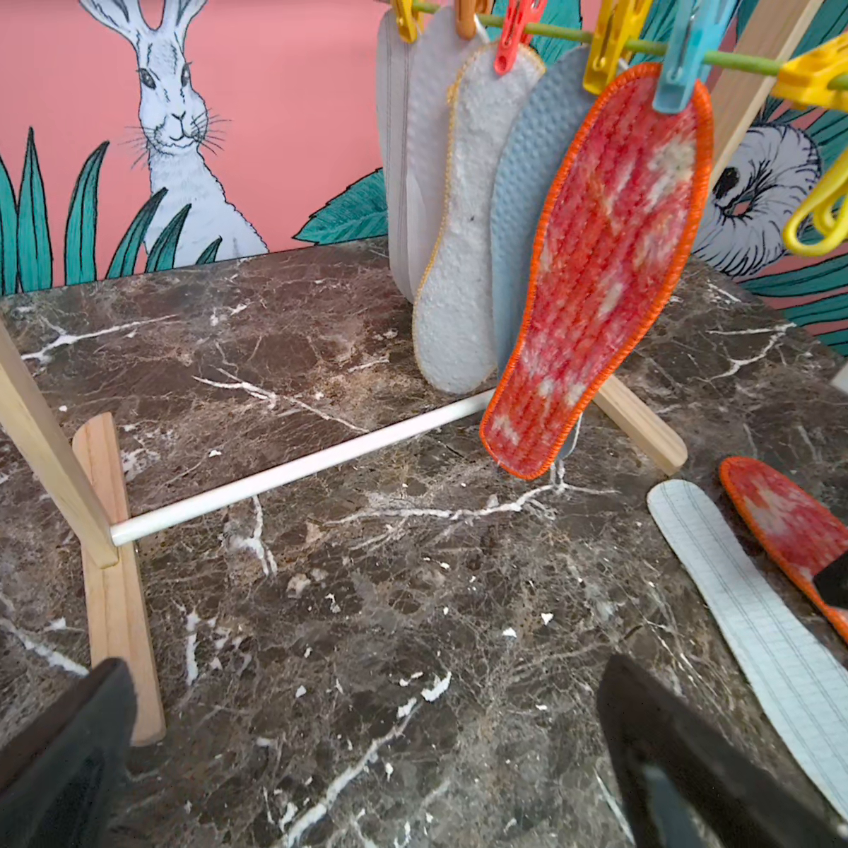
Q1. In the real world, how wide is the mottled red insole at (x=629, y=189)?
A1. Around 7.2 cm across.

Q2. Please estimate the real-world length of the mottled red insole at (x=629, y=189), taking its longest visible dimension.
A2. It comes to about 22.1 cm.

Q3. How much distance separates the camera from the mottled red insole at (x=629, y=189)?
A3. Approximately 22.3 cm.

